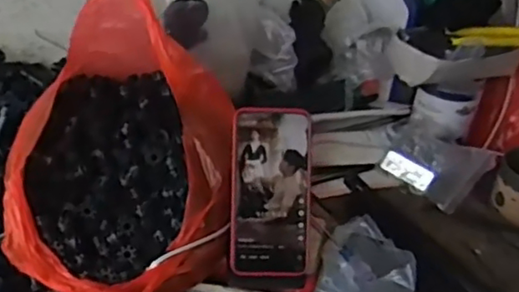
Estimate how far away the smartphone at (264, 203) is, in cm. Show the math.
Opposite edges: (273, 108), (267, 278)
Actual size across the view: about 16.8 cm
Size in pixels = sqrt((273 - 267)^2 + (278 - 108)^2) = 170 px
Focal length: about 610 px
Depth = focal length * actual size / size in pixels = 610 * 16.8 / 170 = 60.3 cm
